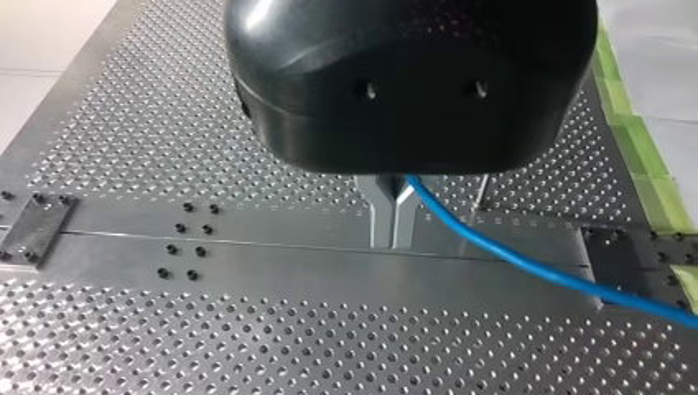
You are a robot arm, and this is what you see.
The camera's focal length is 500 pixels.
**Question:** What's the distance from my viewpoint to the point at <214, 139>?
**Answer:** 65.4 cm.

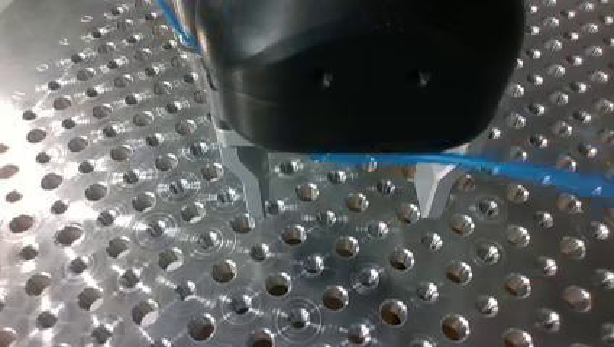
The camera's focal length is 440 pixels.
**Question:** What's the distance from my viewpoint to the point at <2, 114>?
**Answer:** 19.9 cm.

